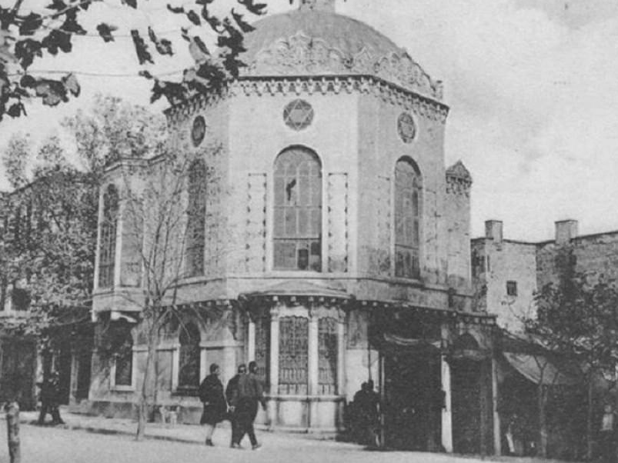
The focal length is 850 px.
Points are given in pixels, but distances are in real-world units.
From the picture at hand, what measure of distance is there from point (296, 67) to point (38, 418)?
12568 millimetres

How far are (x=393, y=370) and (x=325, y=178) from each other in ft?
20.5

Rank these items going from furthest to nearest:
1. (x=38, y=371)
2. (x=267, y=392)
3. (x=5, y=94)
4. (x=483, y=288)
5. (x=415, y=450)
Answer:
(x=483, y=288), (x=38, y=371), (x=267, y=392), (x=415, y=450), (x=5, y=94)

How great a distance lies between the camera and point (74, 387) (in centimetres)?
3026

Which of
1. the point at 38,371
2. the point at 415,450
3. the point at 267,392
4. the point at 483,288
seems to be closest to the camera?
the point at 415,450

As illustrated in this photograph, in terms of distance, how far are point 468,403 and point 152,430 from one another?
27.0ft

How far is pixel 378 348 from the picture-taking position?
75.8 ft

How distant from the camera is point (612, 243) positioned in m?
38.9

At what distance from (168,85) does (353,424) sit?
1576 cm

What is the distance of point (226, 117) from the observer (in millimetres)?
25201

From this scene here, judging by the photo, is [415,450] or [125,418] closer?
[415,450]

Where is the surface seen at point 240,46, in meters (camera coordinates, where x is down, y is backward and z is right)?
(-1.56, -7.08, -0.58)

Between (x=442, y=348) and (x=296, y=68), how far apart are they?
10.4 meters

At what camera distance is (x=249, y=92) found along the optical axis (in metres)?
25.2

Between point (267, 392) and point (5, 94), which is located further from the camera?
point (267, 392)

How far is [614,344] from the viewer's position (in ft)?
57.6

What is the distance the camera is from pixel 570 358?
1909 cm

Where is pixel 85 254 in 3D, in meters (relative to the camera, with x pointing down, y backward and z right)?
(0.84, -29.81, -7.96)

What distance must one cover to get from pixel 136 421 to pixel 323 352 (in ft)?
21.3

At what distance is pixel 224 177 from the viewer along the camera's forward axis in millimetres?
24894

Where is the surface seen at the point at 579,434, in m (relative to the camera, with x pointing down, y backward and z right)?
(4.68, -20.00, 6.22)

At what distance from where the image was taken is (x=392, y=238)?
25289 mm
